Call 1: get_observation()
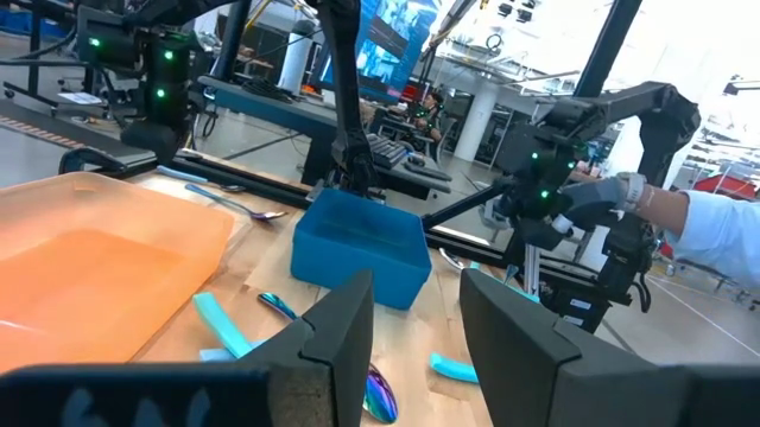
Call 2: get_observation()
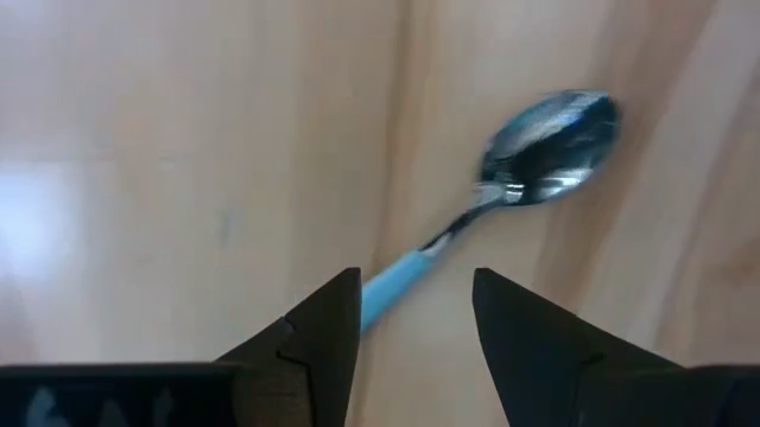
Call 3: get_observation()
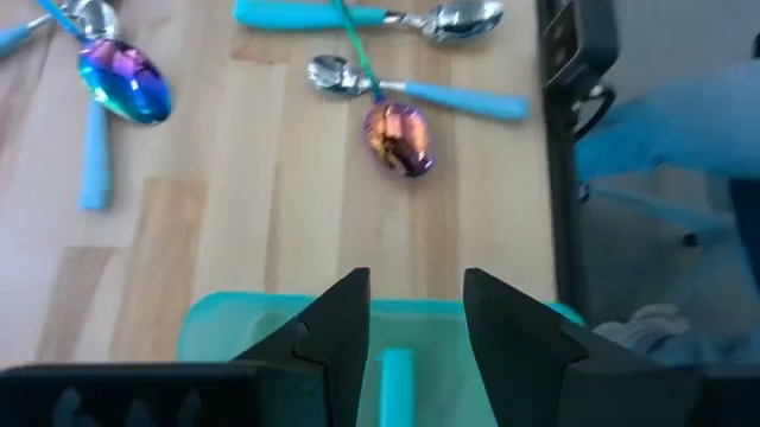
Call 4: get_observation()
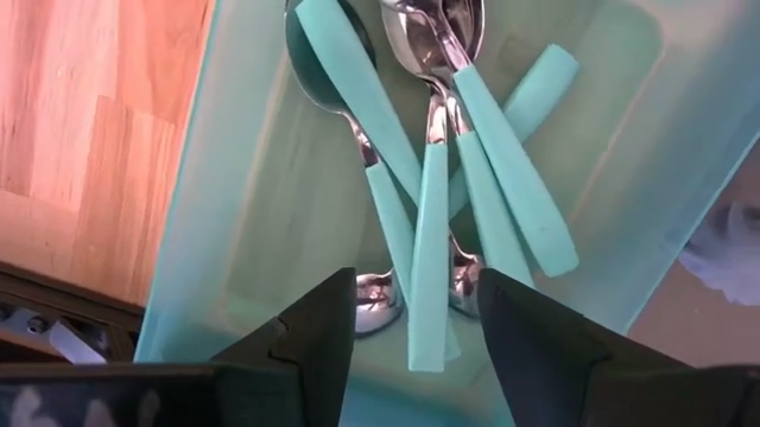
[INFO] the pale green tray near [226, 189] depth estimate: 20.6 cm
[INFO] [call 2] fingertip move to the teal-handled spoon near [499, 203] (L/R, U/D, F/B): Right 2.9 cm, up 1.6 cm, forward 2.6 cm
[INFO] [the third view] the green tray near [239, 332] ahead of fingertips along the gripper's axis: 9.9 cm
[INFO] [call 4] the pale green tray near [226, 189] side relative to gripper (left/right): Left
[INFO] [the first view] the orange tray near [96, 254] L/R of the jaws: Left
